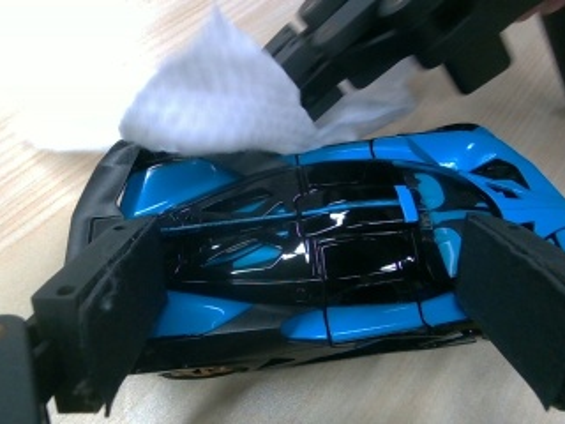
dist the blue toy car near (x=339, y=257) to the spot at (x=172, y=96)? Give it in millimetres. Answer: 61 millimetres.
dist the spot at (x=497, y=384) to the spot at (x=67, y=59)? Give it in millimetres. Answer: 222 millimetres.
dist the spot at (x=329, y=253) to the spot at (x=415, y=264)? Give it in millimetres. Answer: 23 millimetres.
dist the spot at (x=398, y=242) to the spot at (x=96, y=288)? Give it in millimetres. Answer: 72 millimetres.
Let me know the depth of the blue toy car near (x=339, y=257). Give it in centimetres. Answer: 9.9 centimetres.
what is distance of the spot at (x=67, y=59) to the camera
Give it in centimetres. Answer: 18.5 centimetres.
